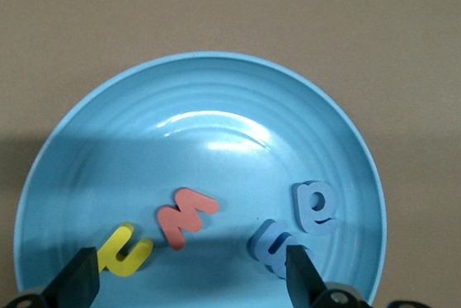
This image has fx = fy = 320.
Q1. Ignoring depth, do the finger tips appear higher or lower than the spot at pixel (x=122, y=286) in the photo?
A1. higher

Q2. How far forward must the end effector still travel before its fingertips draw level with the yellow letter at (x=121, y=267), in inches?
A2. approx. 0.4 inches

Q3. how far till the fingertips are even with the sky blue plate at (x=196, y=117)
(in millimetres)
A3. approx. 28 millimetres

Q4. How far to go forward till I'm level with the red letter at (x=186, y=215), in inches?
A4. approx. 0.6 inches

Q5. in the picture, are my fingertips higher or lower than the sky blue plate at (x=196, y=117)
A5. lower

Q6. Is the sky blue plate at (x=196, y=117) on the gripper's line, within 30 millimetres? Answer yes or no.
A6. no

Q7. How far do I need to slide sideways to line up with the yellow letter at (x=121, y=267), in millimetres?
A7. 40 millimetres to the left

